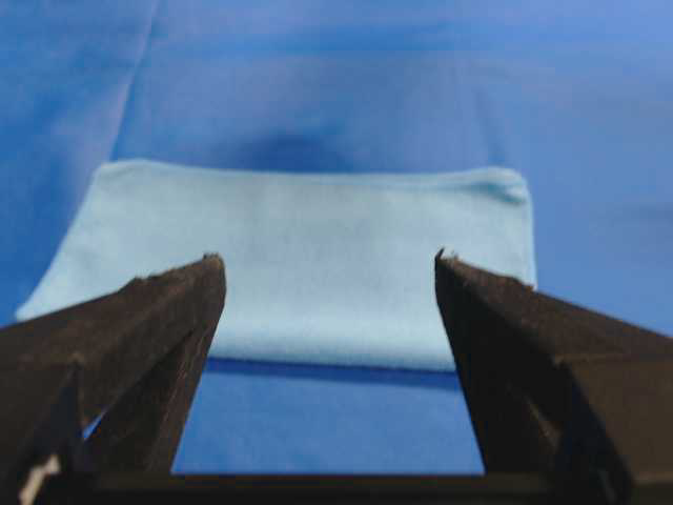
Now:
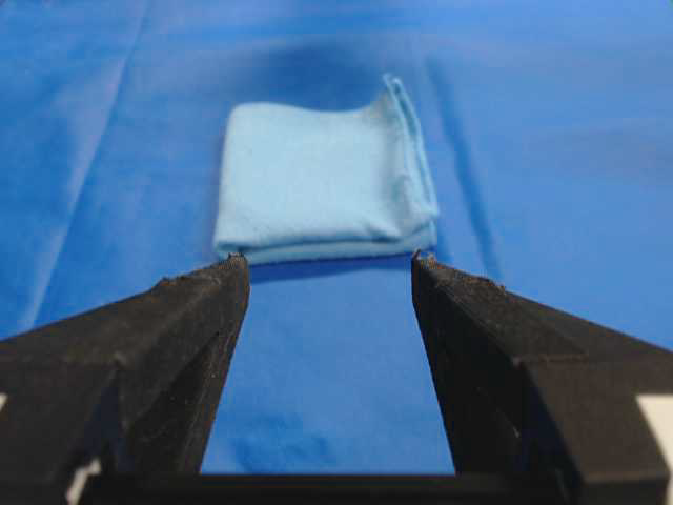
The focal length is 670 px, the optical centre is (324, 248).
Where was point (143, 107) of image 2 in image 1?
[150, 144]
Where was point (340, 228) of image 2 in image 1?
[372, 333]
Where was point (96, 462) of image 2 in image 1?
on the gripper
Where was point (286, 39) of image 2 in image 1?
[314, 55]
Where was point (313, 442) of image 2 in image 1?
out of view
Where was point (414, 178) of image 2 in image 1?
hidden
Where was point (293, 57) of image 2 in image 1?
[322, 80]
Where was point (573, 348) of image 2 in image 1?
on the gripper
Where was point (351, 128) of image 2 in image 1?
[388, 187]
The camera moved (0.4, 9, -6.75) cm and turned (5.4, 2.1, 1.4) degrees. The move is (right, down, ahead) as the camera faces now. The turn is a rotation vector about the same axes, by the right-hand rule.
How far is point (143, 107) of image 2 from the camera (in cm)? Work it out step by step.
In image 1: (150, 144)
Lens distortion: small
Without the rotation = (150, 144) rotated by (-5.4, -2.1, -1.4) degrees = (124, 212)
Disparity in y = 212 - 107 = 105 px
Pixels from centre = 212 - 248 = -36 px
Depth = (focal length * move down - pixels from centre * move ahead) / disparity = (670 * 9 - (-36) * (-6.75)) / 105 = (6030 - 243) / 105 = 5787 / 105 = 55.1 cm
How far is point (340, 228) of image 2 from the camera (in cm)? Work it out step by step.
In image 1: (372, 333)
Lens distortion: small
Without the rotation = (372, 333) rotated by (-5.4, -2.1, -1.4) degrees = (351, 397)
Disparity in y = 397 - 228 = 169 px
Pixels from centre = 397 - 248 = 149 px
Depth = (focal length * move down - pixels from centre * move ahead) / disparity = (670 * 9 - 149 * (-6.75)) / 169 = (6030 - (-1005.75)) / 169 = 7035.75 / 169 = 41.6 cm
